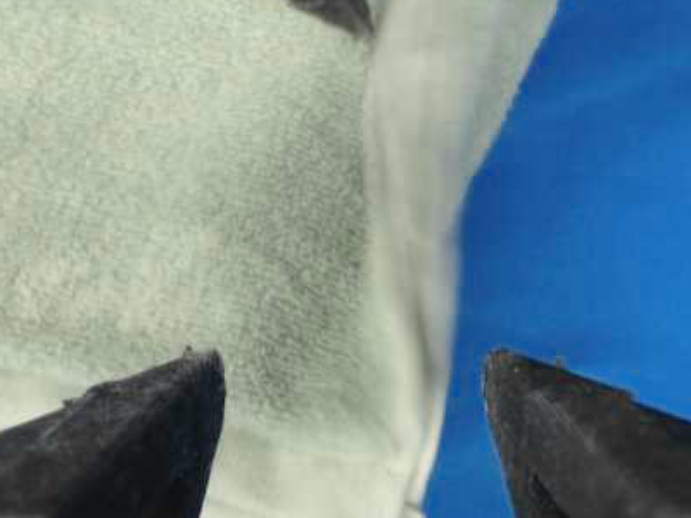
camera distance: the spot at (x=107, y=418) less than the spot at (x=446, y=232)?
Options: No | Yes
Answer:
Yes
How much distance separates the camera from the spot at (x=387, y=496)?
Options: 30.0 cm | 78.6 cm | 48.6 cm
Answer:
30.0 cm
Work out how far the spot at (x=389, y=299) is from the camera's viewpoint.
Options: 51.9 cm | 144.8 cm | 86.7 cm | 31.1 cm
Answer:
31.1 cm
